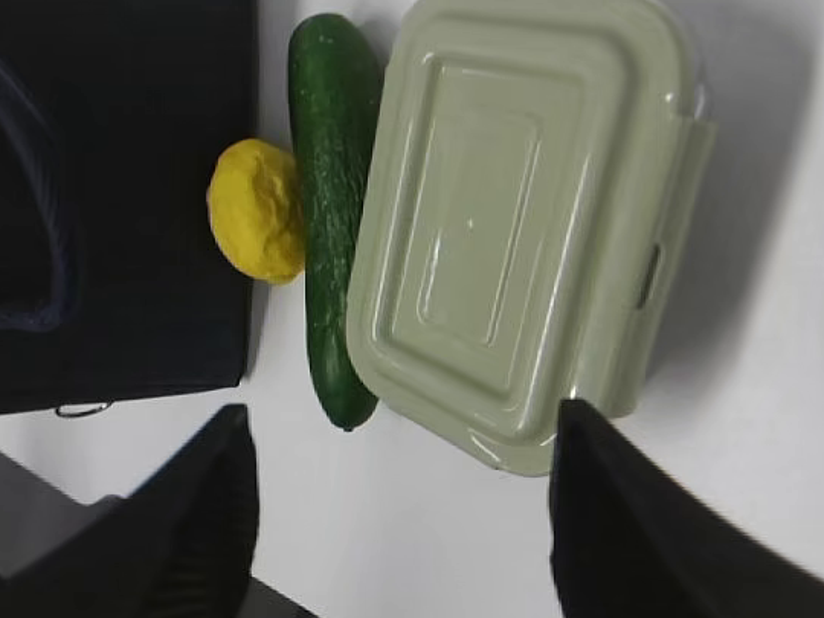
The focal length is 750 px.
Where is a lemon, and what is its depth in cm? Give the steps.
Location: (254, 193)
Endpoints: (247, 141), (263, 279)
Size in the image = sqrt((263 - 247)^2 + (279 - 141)^2) = 139 px
True size ≈ 6.2 cm
Depth = focal length * true size / size in the image = 750 * 6.2 / 139 = 33.5 cm
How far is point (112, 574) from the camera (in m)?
0.074
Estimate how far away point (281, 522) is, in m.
0.396
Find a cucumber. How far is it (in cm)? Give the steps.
Location: (334, 70)
Endpoints: (335, 16), (335, 424)
Size in the image = 424 - 16 = 408 px
True size ≈ 16.4 cm
Depth = focal length * true size / size in the image = 750 * 16.4 / 408 = 30.1 cm
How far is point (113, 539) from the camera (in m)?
0.081
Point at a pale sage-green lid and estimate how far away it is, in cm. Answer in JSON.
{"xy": [542, 148], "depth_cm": 20.5}
